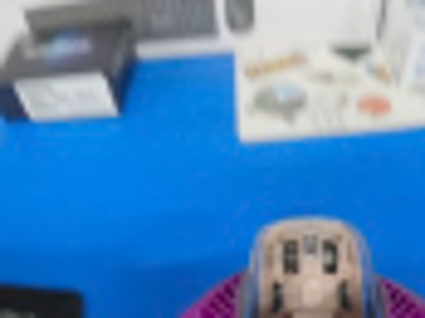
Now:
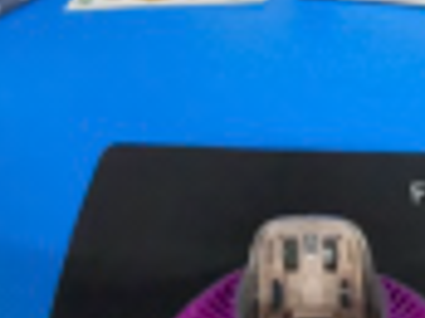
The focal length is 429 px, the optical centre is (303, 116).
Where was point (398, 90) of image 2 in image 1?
[31, 221]
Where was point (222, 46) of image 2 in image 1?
out of view
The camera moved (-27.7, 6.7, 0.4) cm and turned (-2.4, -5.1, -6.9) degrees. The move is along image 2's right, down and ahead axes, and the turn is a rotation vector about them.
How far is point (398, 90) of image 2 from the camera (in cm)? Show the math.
Same point in image 1: (31, 221)
Lens distortion: too large to triangulate
Depth by eye ~ 31.2 cm
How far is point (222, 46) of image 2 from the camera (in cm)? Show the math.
Same point in image 1: out of view, so can't triangulate
Depth by eye ~ 34.2 cm
